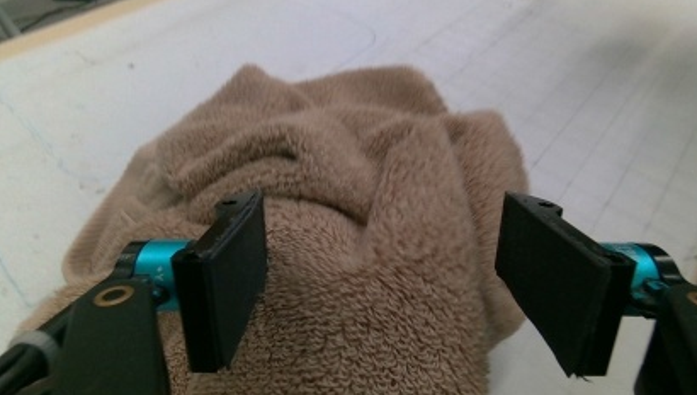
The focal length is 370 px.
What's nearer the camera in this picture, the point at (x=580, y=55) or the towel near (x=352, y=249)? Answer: The towel near (x=352, y=249) is in front.
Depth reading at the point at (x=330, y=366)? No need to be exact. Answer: Approximately 8 centimetres.
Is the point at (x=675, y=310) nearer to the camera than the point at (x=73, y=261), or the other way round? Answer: The point at (x=675, y=310) is the nearer one.
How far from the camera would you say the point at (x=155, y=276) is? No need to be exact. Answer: 7 centimetres, roughly.
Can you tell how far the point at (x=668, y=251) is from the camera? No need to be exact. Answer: Somewhere near 21 centimetres.
